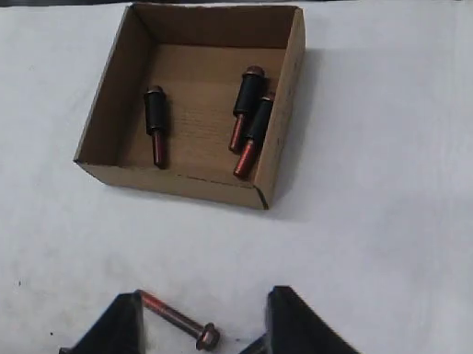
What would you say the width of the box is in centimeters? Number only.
15.4
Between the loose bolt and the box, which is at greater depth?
box
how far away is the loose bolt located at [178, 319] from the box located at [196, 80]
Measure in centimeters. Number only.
20.5
